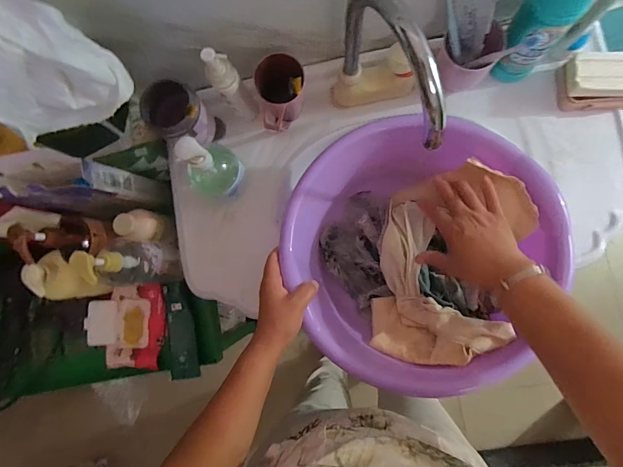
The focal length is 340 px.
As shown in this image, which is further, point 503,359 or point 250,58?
point 250,58

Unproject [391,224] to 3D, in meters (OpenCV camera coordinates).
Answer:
(0.123, -0.014, 0.526)

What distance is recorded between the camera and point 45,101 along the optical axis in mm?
352

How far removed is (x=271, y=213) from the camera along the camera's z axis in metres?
0.64

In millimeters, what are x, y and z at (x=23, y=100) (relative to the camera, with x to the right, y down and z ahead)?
(-287, -133, 345)

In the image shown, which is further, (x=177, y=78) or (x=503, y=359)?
(x=177, y=78)

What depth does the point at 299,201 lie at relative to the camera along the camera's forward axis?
1.581 feet

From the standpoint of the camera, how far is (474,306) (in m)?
0.48

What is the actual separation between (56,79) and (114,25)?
0.543ft

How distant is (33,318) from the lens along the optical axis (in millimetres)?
743

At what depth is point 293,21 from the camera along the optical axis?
1.606ft

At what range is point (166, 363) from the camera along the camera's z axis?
0.68 metres

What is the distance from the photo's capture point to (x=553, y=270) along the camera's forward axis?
0.43 metres

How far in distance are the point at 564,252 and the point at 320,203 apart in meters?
0.32

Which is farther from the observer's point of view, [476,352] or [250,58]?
[250,58]

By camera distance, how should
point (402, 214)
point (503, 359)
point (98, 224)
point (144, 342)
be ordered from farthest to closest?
point (144, 342), point (98, 224), point (402, 214), point (503, 359)

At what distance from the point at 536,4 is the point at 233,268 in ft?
1.93

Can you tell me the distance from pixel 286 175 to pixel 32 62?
1.257 ft

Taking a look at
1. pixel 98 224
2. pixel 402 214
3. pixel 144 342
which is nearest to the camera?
pixel 402 214

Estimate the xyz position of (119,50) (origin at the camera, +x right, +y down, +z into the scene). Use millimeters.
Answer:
(-267, -255, 478)

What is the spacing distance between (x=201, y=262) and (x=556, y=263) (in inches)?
20.98

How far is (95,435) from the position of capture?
4.325 feet

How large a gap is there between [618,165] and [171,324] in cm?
82.6
